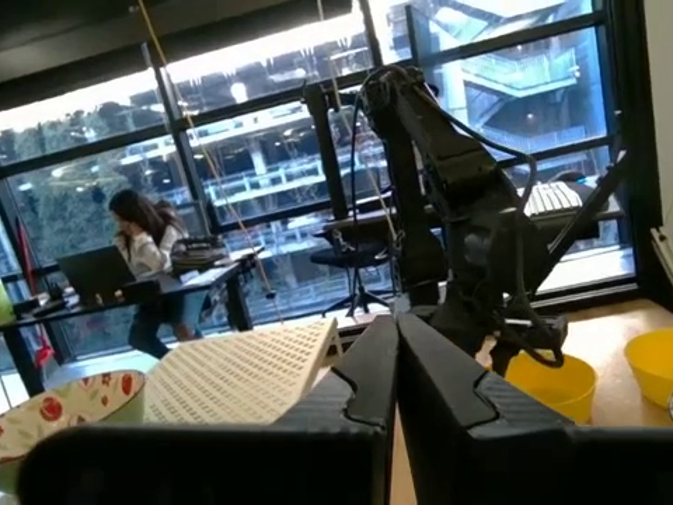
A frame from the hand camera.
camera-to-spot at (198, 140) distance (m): 3.33
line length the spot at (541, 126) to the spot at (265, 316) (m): 2.33
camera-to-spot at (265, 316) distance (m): 3.07
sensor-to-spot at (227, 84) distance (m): 3.22
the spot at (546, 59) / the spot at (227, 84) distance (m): 2.21
